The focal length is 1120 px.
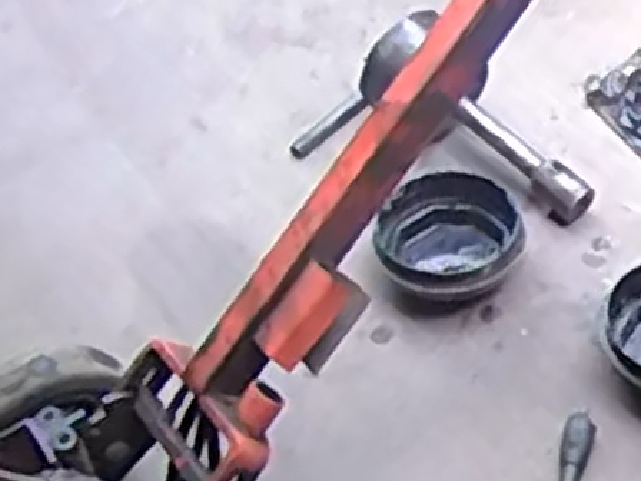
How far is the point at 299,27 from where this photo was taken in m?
1.619

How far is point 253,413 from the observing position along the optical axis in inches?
35.79

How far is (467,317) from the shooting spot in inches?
47.15

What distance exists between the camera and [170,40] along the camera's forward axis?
1631mm

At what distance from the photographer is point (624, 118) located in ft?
4.469

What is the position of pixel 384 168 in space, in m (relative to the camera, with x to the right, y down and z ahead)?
(0.051, -0.058, 0.898)

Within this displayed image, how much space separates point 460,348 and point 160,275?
0.361 meters

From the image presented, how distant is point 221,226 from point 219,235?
0.012m

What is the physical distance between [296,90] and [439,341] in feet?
1.531

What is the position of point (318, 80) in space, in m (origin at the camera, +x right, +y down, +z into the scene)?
(-0.002, -0.213, 1.502)

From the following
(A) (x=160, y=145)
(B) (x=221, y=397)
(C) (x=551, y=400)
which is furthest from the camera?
(A) (x=160, y=145)

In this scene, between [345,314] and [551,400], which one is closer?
[345,314]

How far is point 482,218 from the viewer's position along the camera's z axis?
4.171 feet

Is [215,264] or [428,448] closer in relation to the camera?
[428,448]

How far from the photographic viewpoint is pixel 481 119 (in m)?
1.285

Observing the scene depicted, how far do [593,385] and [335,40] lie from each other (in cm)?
68.4

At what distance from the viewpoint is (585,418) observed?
1066mm

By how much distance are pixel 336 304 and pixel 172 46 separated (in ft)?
2.673

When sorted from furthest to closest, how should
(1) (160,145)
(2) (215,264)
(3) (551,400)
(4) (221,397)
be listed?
(1) (160,145), (2) (215,264), (3) (551,400), (4) (221,397)

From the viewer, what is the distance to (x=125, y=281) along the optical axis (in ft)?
4.294

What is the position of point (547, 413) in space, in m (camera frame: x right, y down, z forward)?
(0.220, 0.168, 1.084)

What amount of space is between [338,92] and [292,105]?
0.062m
